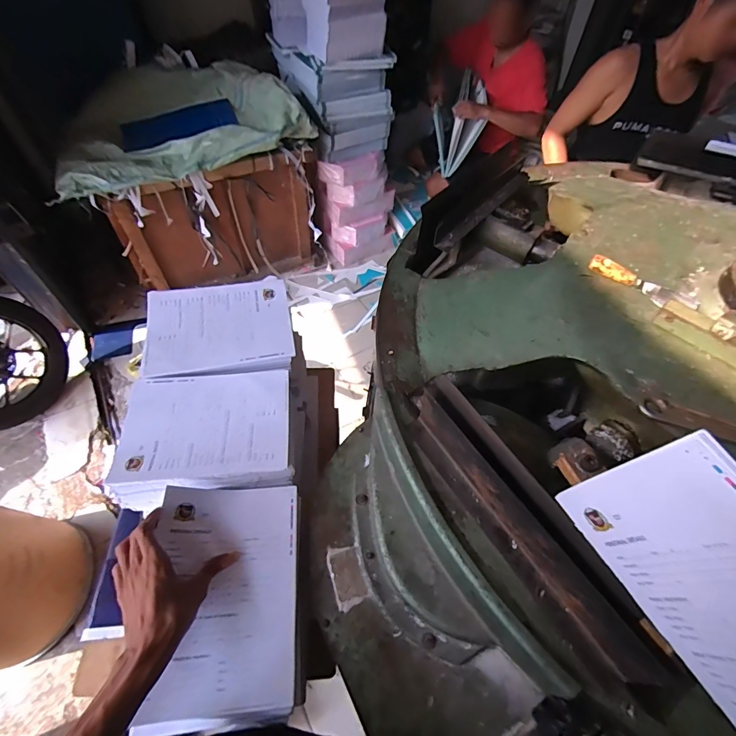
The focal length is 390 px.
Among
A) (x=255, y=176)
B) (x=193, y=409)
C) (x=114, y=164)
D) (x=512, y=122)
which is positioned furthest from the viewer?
(x=512, y=122)

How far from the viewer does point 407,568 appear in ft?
1.69

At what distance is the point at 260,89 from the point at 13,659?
2052 millimetres

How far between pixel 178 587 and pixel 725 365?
785 millimetres

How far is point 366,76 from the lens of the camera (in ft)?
5.29

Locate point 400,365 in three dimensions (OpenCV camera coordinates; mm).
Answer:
(52, -4, 641)

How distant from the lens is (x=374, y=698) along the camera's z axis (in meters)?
0.46

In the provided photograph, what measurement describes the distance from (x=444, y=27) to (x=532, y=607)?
2.51m

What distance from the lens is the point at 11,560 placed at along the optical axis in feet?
3.35

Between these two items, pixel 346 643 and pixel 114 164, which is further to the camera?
pixel 114 164

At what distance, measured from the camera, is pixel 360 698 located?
455mm

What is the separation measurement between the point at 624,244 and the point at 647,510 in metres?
0.57

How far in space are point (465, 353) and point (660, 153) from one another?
839mm

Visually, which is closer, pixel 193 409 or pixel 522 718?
pixel 522 718

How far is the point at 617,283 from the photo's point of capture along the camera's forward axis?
0.65m

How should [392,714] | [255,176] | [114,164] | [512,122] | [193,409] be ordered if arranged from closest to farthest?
[392,714], [193,409], [114,164], [255,176], [512,122]

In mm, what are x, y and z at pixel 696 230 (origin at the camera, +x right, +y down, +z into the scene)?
(632, -265, 755)

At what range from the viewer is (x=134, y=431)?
1.978 ft

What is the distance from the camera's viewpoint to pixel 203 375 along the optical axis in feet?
2.19

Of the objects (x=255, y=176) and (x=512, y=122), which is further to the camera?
(x=512, y=122)

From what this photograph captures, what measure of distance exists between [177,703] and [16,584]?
37.11 inches

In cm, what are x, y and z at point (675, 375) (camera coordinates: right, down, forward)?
(42.5, 1.1, 54.4)

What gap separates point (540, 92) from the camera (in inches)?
72.14
